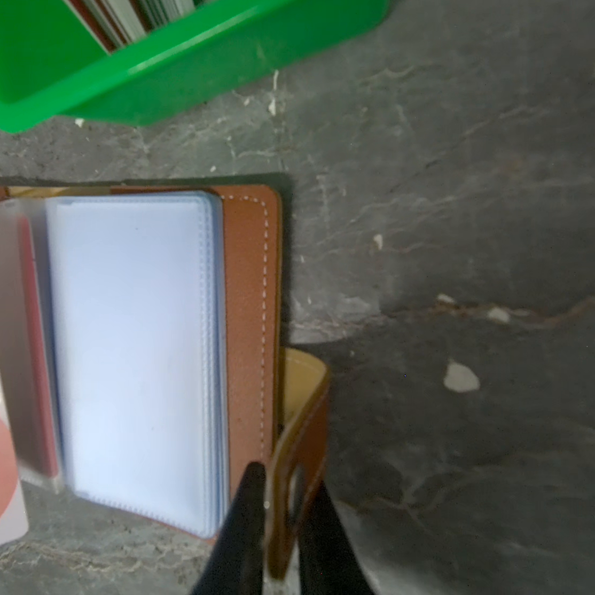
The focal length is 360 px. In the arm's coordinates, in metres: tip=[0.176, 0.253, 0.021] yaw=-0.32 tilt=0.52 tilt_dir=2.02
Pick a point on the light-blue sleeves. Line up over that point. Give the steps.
Light-blue sleeves: at (135, 343)
Going straight down, the gripper lands at: (294, 454)
Gap right in the picture ≈ -0.051 m
Gap up in the picture ≈ 0.029 m
Picture right, in the arm's axes = (cos(yaw), sin(yaw)) = (cos(-0.32), sin(-0.32)) = (0.949, -0.315)
Picture up, in the arm's axes = (-sin(yaw), cos(yaw)) = (0.315, 0.949)
Move = gap right × picture right + gap up × picture up = -0.051 × (0.949, -0.315) + 0.029 × (0.315, 0.949) = (-0.039, 0.044) m
New position = tip + move = (0.176, 0.253) + (-0.039, 0.044) = (0.137, 0.297) m
Length of the move = √((-0.039)² + 0.044²) = 0.059 m
Already lined up (within 0.02 m)? 0.059 ≥ 0.02, so no
